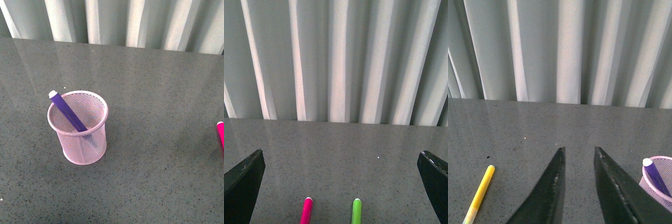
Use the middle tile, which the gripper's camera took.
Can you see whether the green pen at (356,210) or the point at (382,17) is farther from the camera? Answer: the point at (382,17)
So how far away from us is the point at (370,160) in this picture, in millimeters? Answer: 494 millimeters
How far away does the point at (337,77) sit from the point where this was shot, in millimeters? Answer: 581 millimeters
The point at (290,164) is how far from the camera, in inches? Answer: 18.4 inches
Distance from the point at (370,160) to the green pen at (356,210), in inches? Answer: 6.5 inches
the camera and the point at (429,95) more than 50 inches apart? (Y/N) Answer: N
